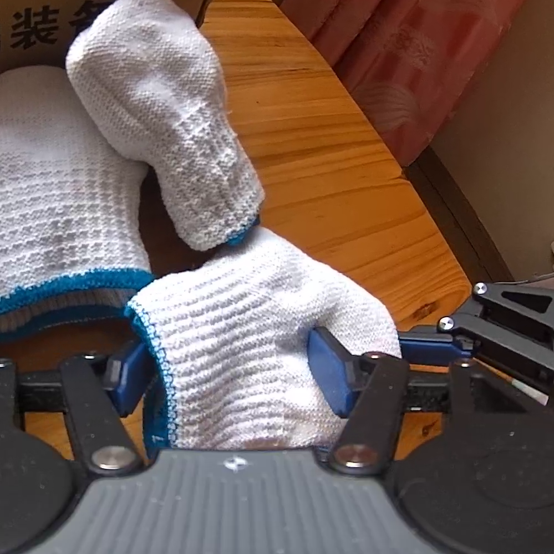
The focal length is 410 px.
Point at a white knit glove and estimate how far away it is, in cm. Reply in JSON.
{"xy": [145, 73], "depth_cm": 13.9}
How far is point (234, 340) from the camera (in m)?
0.141
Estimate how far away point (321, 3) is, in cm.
74.8
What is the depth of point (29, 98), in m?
0.152
